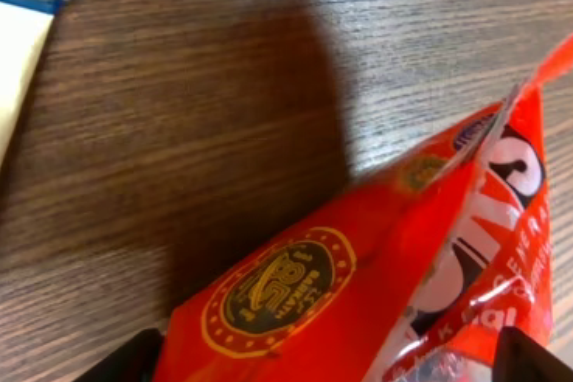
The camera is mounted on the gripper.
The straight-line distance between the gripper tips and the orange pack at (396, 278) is 25 millimeters.
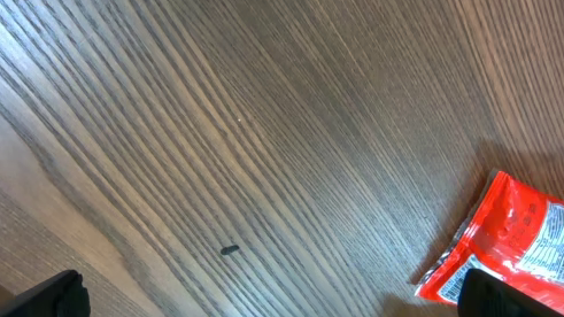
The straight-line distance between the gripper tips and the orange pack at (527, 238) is 218 millimeters.
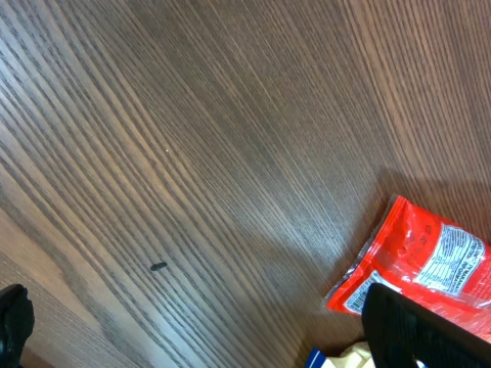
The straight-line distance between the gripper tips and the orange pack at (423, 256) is 218 millimeters.
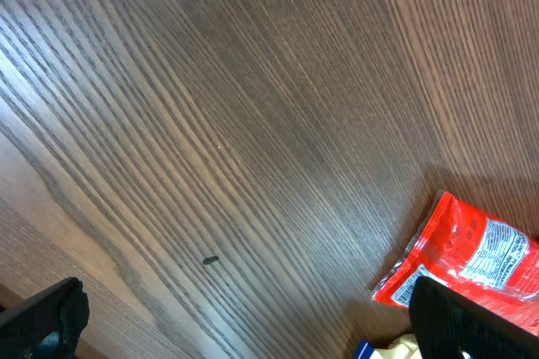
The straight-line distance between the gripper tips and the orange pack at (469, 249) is 218 millimeters.
